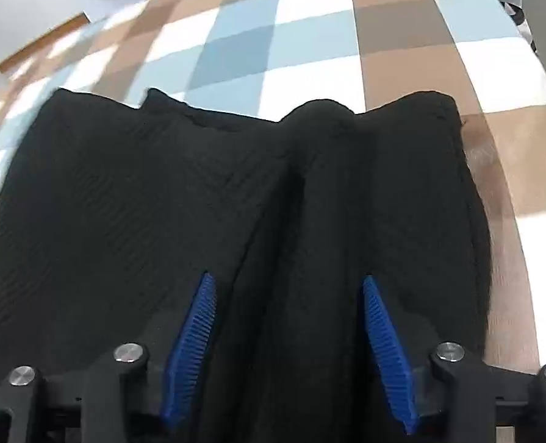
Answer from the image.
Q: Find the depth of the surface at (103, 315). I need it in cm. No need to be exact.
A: 15 cm from the camera.
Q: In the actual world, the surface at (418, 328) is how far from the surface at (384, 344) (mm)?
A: Somewhere around 9 mm.
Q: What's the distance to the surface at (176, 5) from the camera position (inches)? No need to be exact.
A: Roughly 14 in from the viewpoint.
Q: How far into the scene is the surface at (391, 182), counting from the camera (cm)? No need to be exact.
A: I'd say 13 cm.
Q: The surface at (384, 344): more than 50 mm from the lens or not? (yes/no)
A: yes
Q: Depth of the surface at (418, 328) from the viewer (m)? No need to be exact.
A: 0.08 m.
